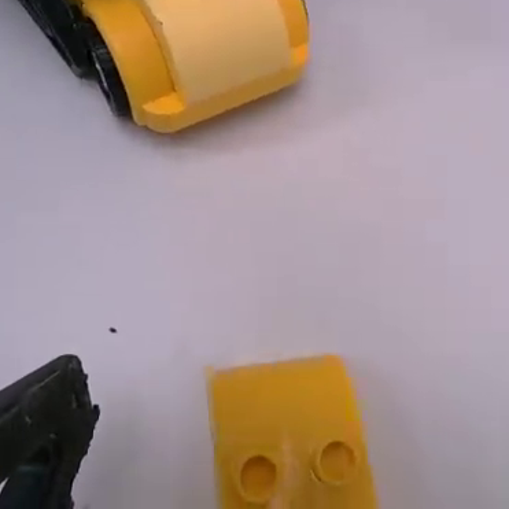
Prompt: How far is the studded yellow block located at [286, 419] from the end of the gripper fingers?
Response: roughly 23 millimeters

